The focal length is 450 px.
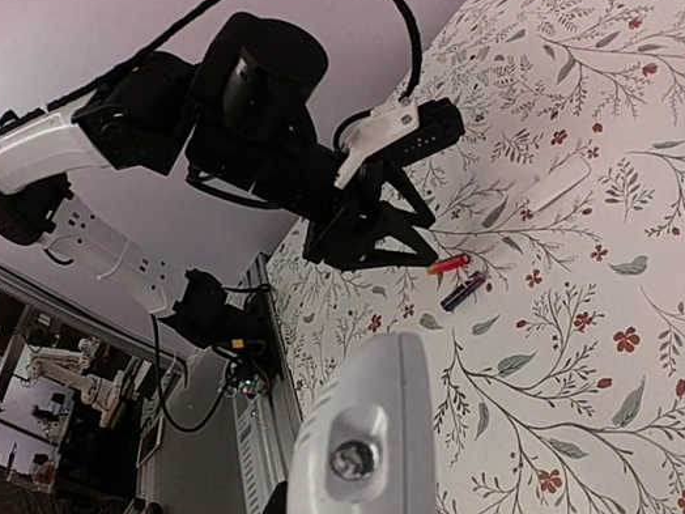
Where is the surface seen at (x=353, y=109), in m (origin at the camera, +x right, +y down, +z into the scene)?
(0.019, -0.253, 0.739)

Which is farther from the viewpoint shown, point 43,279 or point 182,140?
point 43,279

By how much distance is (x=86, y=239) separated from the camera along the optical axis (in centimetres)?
45.4

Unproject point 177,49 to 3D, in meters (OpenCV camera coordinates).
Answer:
(-0.262, -0.332, 0.626)

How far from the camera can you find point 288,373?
533 millimetres

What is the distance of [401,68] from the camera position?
0.726 metres

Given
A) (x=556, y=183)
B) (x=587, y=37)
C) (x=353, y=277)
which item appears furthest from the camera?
(x=353, y=277)

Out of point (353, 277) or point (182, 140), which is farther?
point (353, 277)

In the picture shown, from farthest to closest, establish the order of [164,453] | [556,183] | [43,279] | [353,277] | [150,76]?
[164,453] > [43,279] > [353,277] > [556,183] > [150,76]

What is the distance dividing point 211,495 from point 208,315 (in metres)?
0.253

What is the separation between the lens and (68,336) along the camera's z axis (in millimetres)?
1176

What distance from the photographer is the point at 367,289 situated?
1.584ft

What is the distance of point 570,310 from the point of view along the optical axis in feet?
0.891

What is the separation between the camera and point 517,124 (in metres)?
0.405

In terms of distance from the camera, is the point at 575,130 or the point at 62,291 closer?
the point at 575,130

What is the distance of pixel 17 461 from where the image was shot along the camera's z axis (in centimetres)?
261.0

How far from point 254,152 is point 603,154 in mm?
265

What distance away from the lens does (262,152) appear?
0.985 ft

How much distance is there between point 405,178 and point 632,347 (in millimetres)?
217

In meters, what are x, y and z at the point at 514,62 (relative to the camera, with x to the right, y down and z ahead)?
(0.197, -0.226, 0.457)

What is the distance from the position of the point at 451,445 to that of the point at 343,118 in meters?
0.587

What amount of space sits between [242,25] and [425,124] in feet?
0.427

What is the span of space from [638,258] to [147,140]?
1.091 ft
